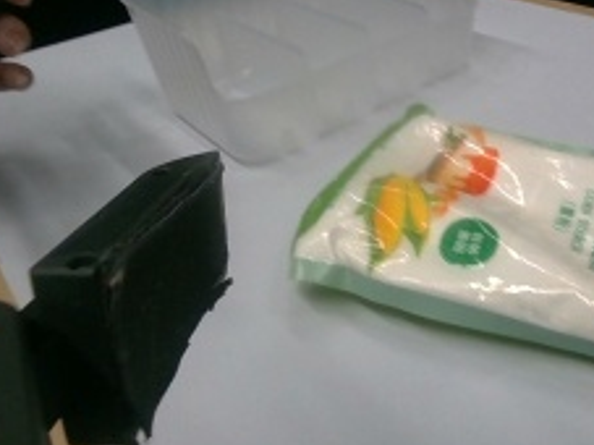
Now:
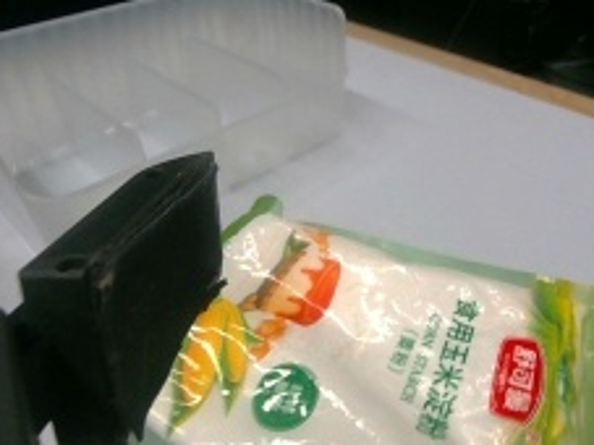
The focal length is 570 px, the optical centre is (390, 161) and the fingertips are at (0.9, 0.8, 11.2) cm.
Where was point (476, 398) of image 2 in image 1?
out of view
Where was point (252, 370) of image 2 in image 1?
[435, 224]
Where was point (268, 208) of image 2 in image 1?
[422, 112]
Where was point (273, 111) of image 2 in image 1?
[415, 34]
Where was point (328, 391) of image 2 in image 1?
[504, 241]
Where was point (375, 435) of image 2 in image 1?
[552, 274]
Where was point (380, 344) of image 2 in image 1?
[543, 211]
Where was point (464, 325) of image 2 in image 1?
out of view
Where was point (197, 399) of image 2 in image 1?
[390, 244]
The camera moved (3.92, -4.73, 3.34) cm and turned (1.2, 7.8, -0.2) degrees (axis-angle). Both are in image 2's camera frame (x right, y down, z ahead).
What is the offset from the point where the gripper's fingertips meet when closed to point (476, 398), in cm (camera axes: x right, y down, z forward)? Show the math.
Match in image 1: out of view, so can't triangulate
Depth ≈ 21.8 cm
Right of the camera = (x - centre x) × depth / focal length = (476 - 390) × 21.8 / 570 = 3.3 cm
Down from the camera = (y - centre y) × depth / focal length = (398 - 161) × 21.8 / 570 = 9.1 cm
From the fingertips = (right, down, depth) - fingertips = (3.3, 9.1, 21.8) - (0.9, 0.8, 11.2) = (2.4, 8.3, 10.6) cm
Between the fingers? no
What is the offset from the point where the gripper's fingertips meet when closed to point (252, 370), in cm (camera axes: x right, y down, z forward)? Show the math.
Match in image 1: (435, 224)
Lens distortion: small
With the camera's turn undone = (435, 224) rotated by (-1.2, -7.8, 0.2) degrees = (357, 236)
Disparity in y = 236 - 370 = -134 px
Pixels from centre = 236 - 161 = 75 px
Depth = (focal length × move down - pixels from centre × move ahead) / disparity = (570 × (-4.73) - 75 × 3.34) / (-134) = (-2696.1 - 250.5) / (-134) = -2946.6 / (-134) = 22.0 cm
Right of the camera = (x - centre x) × depth / focal length = (252 - 390) × 22.0 / 570 = -5.3 cm
Down from the camera = (y - centre y) × depth / focal length = (370 - 161) × 22.0 / 570 = 8.1 cm
From the fingertips = (right, down, depth) - fingertips = (-5.3, 8.1, 22.0) - (0.9, 0.8, 11.2) = (-6.2, 7.3, 10.8) cm
Between the fingers? no
